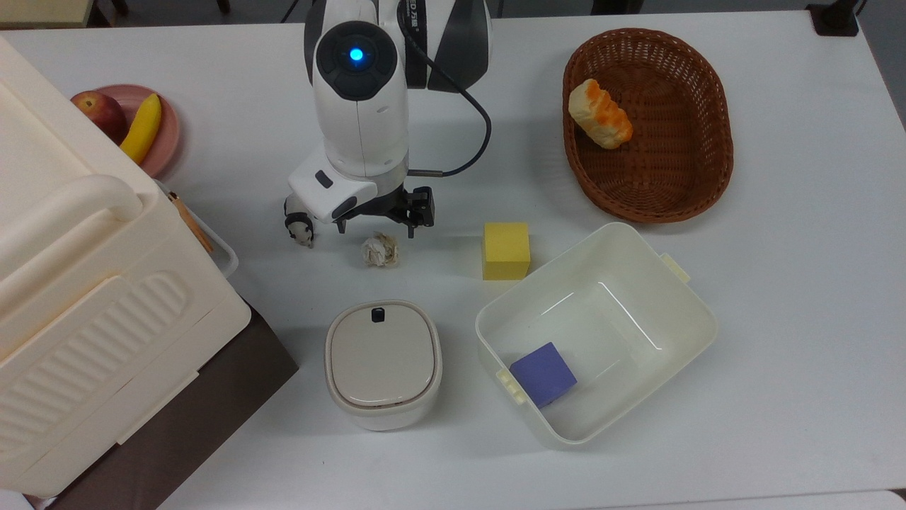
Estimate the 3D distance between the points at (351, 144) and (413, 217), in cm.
23.5
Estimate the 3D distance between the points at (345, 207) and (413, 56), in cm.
17.0
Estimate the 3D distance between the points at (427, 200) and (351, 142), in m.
0.20
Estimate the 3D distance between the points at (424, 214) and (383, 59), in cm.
27.1
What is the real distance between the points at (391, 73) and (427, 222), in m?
0.29
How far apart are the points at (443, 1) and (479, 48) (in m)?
0.06
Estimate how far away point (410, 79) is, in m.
0.63
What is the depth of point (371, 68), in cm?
53.5
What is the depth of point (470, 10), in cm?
60.1
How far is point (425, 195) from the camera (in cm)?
76.6
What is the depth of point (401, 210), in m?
0.80
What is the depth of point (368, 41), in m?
0.54
